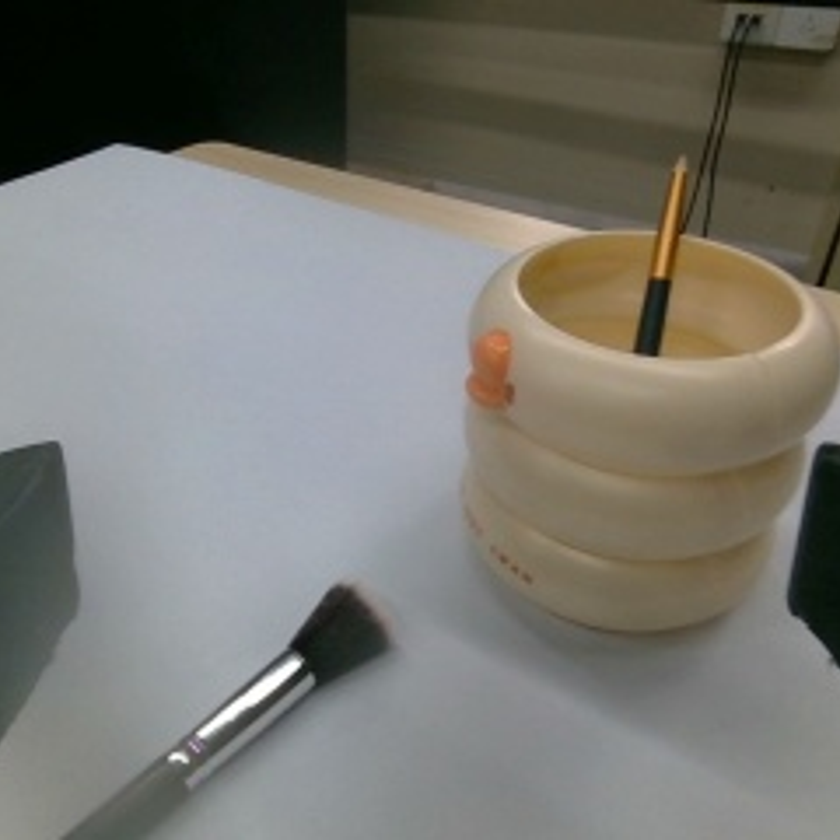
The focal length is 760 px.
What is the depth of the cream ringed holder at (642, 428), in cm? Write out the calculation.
Actual size ≈ 9.1 cm
Opposite edges: (468, 421), (803, 440)
Apparent size = √((803 - 468)² + (440 - 421)²) = 336 px
Depth = focal length × actual size / apparent size = 760 × 9.1 / 336 = 20.6 cm
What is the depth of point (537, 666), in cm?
23.2
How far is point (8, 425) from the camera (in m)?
0.343
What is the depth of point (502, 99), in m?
1.565
